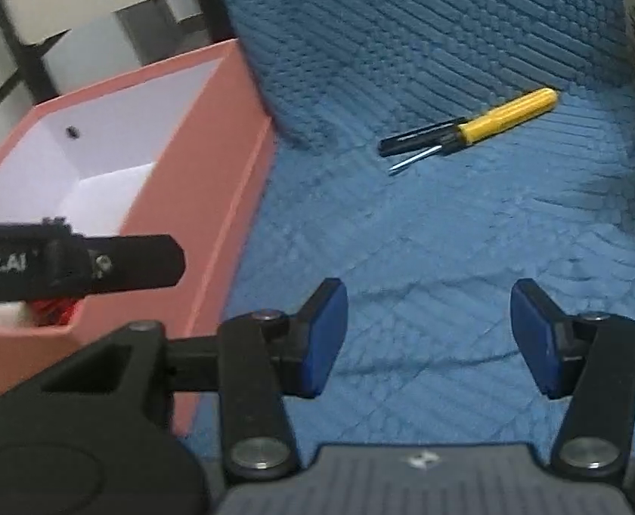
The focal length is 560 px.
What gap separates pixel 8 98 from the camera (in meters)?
0.740

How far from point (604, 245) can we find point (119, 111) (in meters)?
0.483

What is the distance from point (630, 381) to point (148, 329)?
7.7 centimetres

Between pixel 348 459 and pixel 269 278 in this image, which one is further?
pixel 269 278

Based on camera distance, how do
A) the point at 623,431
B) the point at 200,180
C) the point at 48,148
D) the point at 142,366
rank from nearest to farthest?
the point at 623,431, the point at 142,366, the point at 200,180, the point at 48,148

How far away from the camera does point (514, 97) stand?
1.471 feet

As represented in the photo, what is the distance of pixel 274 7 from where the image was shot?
1.415ft

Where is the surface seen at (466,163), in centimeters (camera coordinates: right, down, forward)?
(12.4, -7.8, 44.9)

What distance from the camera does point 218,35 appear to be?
0.466 m

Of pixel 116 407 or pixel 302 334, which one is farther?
pixel 302 334

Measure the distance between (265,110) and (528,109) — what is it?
240mm

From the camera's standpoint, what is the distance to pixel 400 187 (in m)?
0.468

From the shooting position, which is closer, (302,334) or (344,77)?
(302,334)

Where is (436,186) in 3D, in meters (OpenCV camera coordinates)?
(0.098, -0.059, 0.452)

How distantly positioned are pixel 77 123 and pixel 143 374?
58.5cm

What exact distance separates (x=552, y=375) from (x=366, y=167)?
1.335ft

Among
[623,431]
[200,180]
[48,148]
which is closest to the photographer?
[623,431]

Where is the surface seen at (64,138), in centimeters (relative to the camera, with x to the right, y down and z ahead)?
(-30.4, -12.6, 60.5)

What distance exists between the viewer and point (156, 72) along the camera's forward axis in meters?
0.517

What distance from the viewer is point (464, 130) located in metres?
0.444

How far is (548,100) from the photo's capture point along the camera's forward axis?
0.428 m

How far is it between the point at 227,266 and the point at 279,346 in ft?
1.086

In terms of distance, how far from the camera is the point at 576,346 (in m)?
0.091
